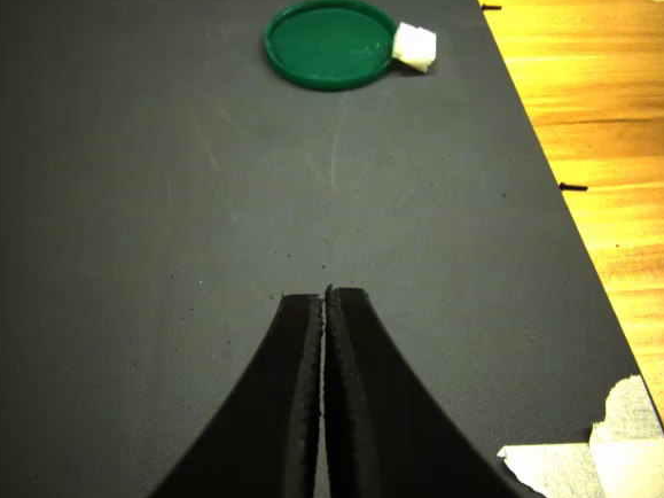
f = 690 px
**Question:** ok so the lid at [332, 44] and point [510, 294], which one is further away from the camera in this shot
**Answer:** The lid at [332, 44].

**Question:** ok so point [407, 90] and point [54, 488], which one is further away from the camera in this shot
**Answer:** Point [407, 90].

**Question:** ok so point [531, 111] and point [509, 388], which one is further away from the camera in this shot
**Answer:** Point [531, 111].

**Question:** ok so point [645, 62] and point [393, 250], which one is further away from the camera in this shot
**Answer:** Point [645, 62].

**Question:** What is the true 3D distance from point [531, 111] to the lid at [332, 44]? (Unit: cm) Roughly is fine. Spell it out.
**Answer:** Eleven centimetres.

